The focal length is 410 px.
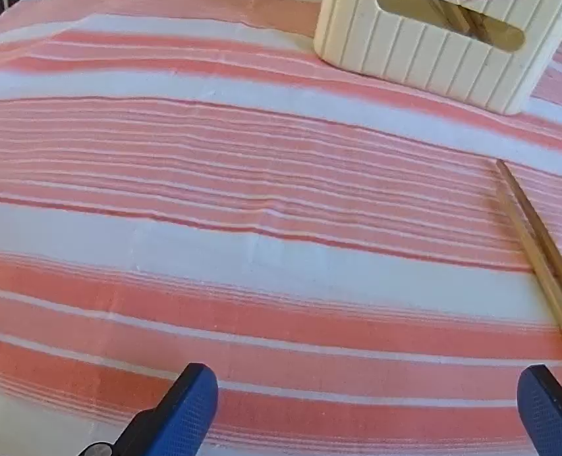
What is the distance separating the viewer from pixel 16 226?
0.503 ft

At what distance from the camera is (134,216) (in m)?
0.162

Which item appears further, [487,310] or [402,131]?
[402,131]

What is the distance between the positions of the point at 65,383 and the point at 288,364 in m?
0.078

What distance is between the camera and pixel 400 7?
8.32 inches

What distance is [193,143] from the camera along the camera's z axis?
0.629 ft

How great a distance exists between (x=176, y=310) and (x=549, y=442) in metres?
0.122

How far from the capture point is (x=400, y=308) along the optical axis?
145 millimetres

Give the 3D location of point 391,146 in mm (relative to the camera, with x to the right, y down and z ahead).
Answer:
(56, -43, 205)

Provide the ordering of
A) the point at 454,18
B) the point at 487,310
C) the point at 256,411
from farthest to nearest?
the point at 454,18 > the point at 487,310 > the point at 256,411

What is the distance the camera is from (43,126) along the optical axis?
0.637ft

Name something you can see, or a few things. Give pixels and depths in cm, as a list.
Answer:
- cream ribbed plastic utensil box [448, 14]: 20.5 cm
- pink-and-white striped cloth [170, 216]: 16.3 cm

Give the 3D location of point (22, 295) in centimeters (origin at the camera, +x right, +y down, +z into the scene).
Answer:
(-10.3, 2.3, 13.4)

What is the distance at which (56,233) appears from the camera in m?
0.153

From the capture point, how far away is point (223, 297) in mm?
143

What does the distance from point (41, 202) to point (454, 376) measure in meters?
0.186

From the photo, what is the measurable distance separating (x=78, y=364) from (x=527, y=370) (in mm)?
141

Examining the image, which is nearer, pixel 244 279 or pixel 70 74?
pixel 244 279
